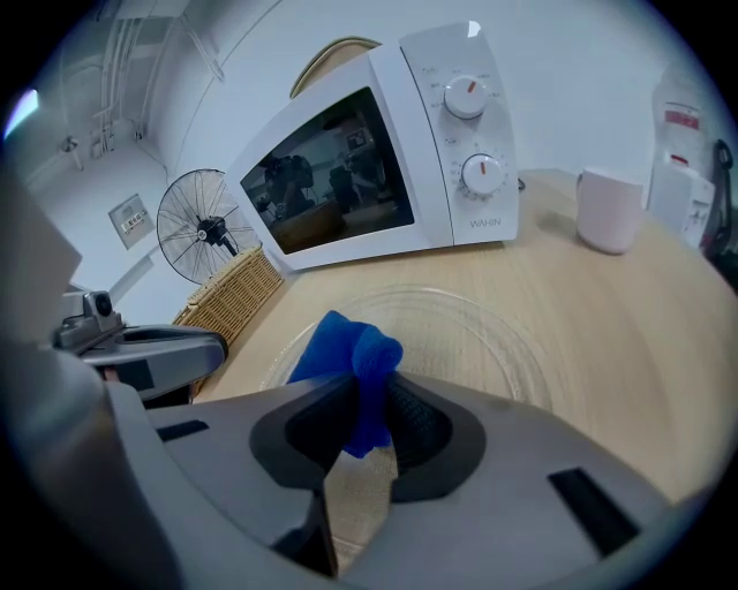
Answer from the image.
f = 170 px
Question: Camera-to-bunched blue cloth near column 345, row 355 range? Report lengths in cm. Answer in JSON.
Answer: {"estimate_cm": 11.3}

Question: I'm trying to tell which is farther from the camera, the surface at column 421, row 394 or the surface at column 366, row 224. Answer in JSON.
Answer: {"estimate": "surface at column 366, row 224"}

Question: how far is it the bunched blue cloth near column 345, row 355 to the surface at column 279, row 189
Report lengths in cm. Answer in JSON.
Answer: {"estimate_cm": 27.2}

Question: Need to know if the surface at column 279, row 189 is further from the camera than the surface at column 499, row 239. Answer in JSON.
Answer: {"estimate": true}

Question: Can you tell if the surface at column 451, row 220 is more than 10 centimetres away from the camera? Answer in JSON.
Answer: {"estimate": true}

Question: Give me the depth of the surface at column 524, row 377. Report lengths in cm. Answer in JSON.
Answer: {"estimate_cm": 8.9}

